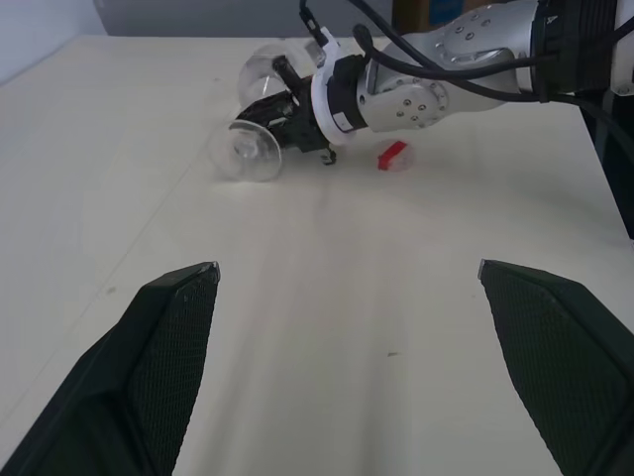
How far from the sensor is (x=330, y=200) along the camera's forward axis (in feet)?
1.13

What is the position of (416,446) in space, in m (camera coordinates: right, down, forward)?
(0.053, 0.111, 0.208)

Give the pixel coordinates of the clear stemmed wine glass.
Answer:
(260, 150)

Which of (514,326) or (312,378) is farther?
(312,378)

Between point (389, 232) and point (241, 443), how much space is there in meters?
0.18

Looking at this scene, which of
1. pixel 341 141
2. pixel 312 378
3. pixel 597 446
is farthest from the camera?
pixel 341 141

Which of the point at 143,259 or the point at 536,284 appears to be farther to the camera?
the point at 143,259

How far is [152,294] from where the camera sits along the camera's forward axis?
2.97 inches

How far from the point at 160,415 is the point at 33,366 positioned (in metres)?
0.26

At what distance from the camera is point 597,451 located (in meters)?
0.06

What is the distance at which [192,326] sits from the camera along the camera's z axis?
82 millimetres

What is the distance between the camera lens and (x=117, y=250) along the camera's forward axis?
1.059ft

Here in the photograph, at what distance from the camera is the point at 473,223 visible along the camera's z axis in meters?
0.31

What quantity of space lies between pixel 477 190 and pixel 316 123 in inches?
5.93

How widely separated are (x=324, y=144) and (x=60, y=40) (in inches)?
23.86

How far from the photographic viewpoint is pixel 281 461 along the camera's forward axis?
0.680ft

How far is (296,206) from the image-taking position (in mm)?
342

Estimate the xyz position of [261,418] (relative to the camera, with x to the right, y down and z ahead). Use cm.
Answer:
(-3.2, 10.2, 22.3)
